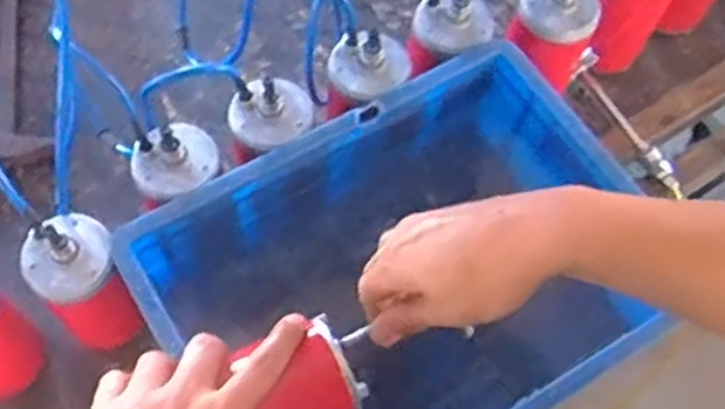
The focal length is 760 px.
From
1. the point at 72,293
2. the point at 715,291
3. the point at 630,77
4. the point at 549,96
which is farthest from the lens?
the point at 630,77

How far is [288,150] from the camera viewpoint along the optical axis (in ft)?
2.090

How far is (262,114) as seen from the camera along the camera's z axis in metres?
0.664

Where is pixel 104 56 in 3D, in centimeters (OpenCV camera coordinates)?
(-28.2, -16.1, 83.5)

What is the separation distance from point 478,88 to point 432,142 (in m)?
0.063

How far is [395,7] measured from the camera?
0.888m

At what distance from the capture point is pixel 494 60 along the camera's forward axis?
69.9cm

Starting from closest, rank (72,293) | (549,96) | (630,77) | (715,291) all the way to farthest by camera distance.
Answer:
(715,291)
(72,293)
(549,96)
(630,77)

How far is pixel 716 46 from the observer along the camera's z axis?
35.79 inches

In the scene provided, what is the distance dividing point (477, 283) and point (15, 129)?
55.4cm

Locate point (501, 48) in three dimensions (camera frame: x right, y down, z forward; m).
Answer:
(0.123, -0.138, 0.699)

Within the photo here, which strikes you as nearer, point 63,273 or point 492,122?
point 63,273

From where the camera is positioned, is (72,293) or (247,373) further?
(72,293)

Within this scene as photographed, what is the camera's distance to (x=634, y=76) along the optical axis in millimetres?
879

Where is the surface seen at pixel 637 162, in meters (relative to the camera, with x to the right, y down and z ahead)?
(0.286, -0.043, 0.814)

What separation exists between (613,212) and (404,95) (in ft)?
0.954

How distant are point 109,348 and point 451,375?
320 mm

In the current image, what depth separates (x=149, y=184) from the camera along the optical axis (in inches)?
24.69

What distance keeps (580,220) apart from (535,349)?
28.3 centimetres

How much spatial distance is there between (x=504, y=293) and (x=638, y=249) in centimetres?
7.7

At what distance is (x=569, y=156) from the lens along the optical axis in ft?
2.263

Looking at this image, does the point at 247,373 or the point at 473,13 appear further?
the point at 473,13

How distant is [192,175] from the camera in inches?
24.83
